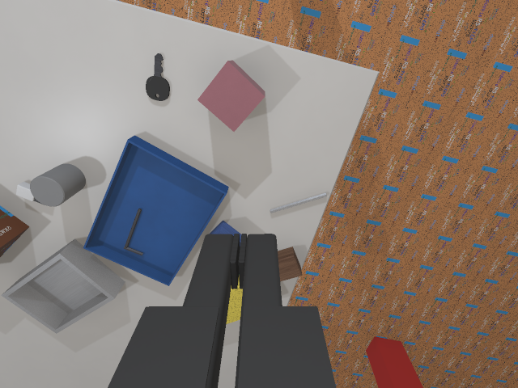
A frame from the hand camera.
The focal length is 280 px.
Along the gripper's pointing direction, how far is the fingertip plane from the plug at column 25, row 191?
[A] 0.425m
[B] 0.198m

[B] 0.198m

The cylinder at column 57, row 184 — how far ahead of the fingertips along the approach axis?
[A] 0.166m
[B] 0.288m
[C] 0.096m
[D] 0.055m

[A] 0.166m

Relative move from jaws to the key at column 158, row 82?
[A] 0.097m to the right; 0.060m down; 0.202m forward
[B] 0.097m to the left; 0.060m down; 0.202m forward
[C] 0.097m to the right; 0.060m up; 0.202m forward
[D] 0.097m to the left; 0.060m up; 0.202m forward

[D] 0.097m to the left; 0.060m up; 0.202m forward

Would the hand remain short of the driver bit at column 298, row 203 following a 0.47m forward move along its axis?
[A] No
[B] Yes

[A] No

how far do the fingers have to go forward to get to the point at column 119, row 111
[A] 0.106m
[B] 0.399m
[C] 0.772m
[D] 0.206m

[D] 0.206m

How far must I push the gripper forward so the fingertips line up with the tray at column 161, row 212?
[A] 0.204m
[B] 0.135m

[A] 0.204m

In the end effector frame, what up/down move lines me up with the block at column 288, row 264?
[A] 0.162m up
[B] 0.162m down

[B] 0.162m down

Lateral offset direction of the point at column 62, row 171 relative to the TCP: left or right?
[A] left
[B] right

[A] left

